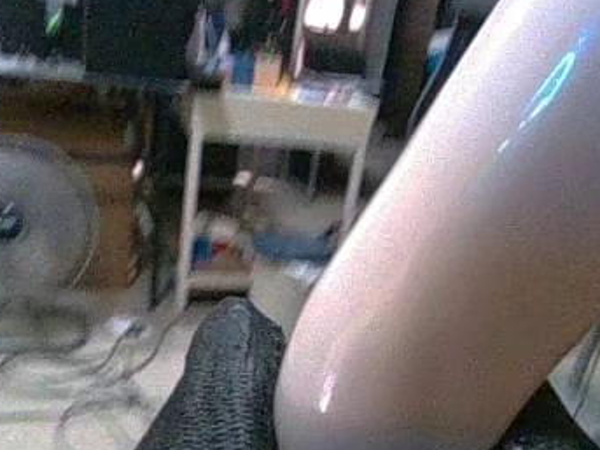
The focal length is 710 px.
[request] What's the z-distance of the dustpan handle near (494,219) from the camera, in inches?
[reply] 2.4
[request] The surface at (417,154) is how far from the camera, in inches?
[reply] 2.7
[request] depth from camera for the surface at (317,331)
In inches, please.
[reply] 2.7
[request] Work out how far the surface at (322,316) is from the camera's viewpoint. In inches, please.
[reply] 2.8
